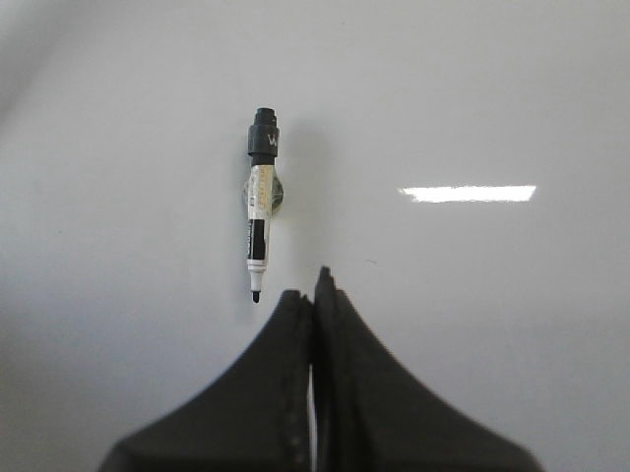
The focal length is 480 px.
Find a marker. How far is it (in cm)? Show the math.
Location: (263, 132)
Endpoints: (250, 279), (266, 108)
Size in pixels = √((266 − 250)² + (279 − 108)²) = 172 px
True size ≈ 12.2 cm
Distance = focal length × true size / size in pixels = 480 × 12.2 / 172 = 34.0 cm
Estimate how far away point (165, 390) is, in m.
0.359
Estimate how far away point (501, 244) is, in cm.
35.4
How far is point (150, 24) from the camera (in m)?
0.383
